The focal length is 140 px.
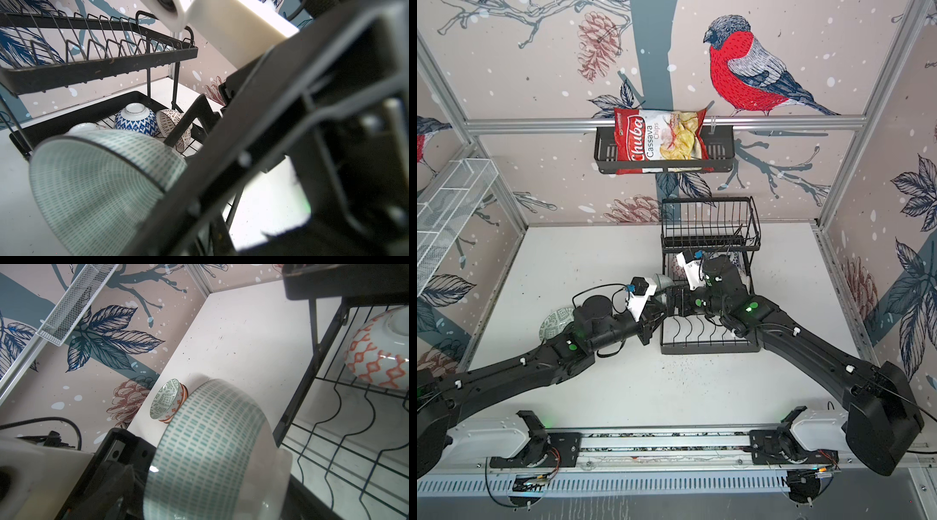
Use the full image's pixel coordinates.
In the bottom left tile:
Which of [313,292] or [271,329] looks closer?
[313,292]

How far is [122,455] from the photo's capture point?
0.14m

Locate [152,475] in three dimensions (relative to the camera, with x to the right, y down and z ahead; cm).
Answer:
(-2.5, 3.9, 7.1)

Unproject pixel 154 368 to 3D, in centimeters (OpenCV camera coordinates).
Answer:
(-23.8, -9.9, 69.6)

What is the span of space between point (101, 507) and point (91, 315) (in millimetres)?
626

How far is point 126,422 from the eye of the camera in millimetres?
698

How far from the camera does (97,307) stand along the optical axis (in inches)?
19.77

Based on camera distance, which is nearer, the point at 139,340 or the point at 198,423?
the point at 198,423

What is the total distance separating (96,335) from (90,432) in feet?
1.24

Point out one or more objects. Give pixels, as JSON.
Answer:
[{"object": "orange-red bowl", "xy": [376, 353]}]

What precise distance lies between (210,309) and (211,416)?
647 millimetres

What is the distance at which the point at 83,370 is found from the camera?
53.5cm

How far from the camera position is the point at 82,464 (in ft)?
0.42

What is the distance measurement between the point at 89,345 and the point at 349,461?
0.75 meters

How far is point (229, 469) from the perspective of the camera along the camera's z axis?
0.222 feet

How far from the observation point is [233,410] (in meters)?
0.08

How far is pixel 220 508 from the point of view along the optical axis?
66 mm

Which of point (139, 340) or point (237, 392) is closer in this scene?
point (237, 392)
